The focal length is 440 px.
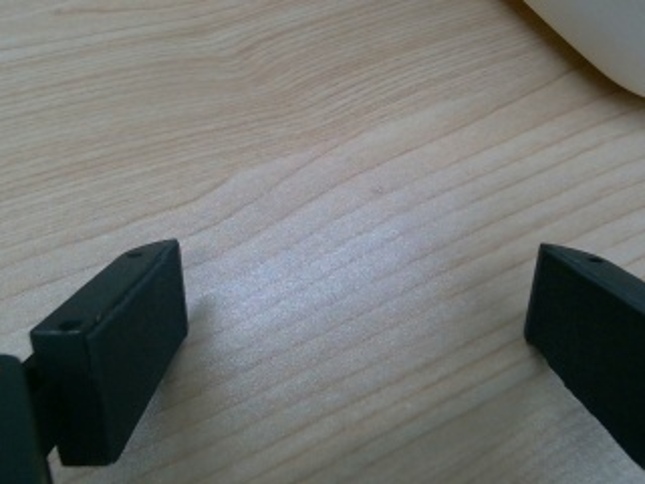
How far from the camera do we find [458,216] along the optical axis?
0.15 metres

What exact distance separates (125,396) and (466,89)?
0.16 meters

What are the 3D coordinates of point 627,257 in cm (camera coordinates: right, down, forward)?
(10.5, 0.5, 15.2)

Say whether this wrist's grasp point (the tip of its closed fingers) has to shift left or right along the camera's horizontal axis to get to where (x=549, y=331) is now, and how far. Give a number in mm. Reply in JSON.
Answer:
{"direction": "right", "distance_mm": 44}

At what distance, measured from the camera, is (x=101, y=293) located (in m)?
0.07

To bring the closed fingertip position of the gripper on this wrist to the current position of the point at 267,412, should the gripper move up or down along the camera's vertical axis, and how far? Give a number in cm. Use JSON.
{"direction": "down", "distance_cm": 4.1}

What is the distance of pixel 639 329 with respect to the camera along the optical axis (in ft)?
0.24

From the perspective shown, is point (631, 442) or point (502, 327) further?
point (502, 327)

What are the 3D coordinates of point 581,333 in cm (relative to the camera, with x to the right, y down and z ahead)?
(5.2, 1.8, 8.8)

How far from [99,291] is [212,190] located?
79mm

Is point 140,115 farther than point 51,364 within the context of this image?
Yes

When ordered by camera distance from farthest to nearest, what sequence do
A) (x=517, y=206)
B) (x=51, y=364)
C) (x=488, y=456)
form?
(x=517, y=206) → (x=488, y=456) → (x=51, y=364)

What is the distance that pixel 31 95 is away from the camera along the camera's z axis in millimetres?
155

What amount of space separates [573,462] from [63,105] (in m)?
0.20

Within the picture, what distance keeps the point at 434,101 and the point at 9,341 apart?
0.540ft

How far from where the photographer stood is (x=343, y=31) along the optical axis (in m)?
0.18

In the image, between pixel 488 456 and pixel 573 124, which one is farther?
pixel 573 124

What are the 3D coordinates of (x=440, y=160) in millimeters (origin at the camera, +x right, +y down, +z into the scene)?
(43, -30, 159)

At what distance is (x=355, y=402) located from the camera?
5.03 inches

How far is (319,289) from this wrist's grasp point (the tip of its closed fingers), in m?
0.03

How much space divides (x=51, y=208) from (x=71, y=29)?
7.6 centimetres

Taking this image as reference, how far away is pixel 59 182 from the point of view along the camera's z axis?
0.14 meters

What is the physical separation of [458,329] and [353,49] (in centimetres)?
11.5

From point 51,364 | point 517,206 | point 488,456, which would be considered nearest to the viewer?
point 51,364

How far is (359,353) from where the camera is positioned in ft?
0.44

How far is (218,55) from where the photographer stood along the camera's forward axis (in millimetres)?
168

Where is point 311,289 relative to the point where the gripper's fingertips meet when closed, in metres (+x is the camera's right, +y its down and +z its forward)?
(-0.011, 0.007, 0.025)
